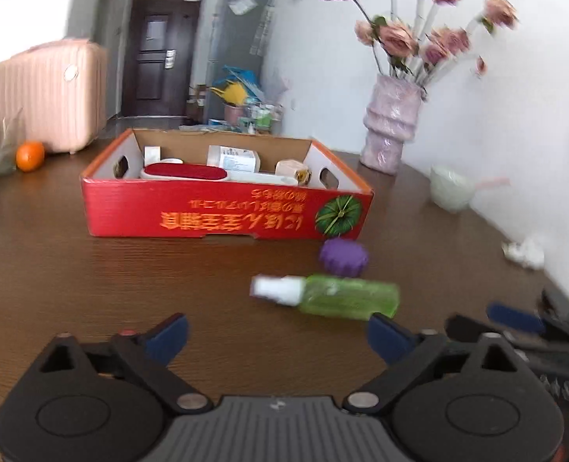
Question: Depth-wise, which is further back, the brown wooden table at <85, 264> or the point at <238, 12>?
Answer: The point at <238, 12>

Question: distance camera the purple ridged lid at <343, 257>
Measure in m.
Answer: 0.304 meters

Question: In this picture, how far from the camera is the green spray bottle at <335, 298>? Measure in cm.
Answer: 23.7 centimeters

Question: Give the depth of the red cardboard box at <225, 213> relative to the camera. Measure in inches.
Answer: 11.8 inches

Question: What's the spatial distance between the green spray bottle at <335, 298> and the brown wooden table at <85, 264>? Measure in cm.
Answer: 24.1 centimeters

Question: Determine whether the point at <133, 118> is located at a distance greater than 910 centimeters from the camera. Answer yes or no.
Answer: No

